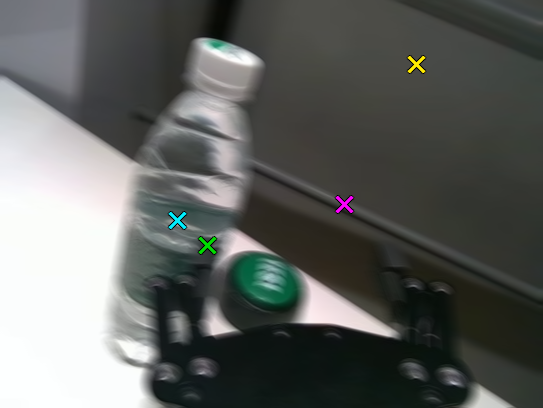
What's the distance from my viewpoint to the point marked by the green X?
Roughly 6.7 in
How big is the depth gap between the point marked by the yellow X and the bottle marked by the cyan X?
Roughly 18.9 in
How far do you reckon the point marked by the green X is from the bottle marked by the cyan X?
Roughly 1.3 in
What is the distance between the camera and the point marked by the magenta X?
Roughly 26.3 in
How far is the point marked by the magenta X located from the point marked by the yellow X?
Roughly 11.2 in
